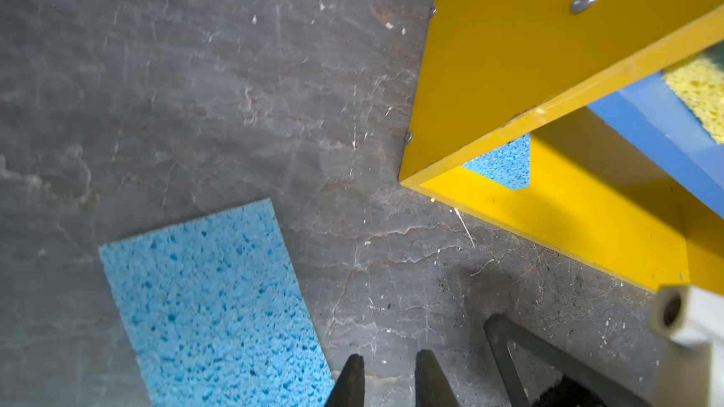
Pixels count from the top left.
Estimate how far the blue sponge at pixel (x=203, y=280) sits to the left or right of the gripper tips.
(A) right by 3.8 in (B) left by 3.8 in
(B)
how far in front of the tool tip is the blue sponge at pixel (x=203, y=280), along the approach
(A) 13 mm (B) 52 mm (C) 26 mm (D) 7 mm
(B)
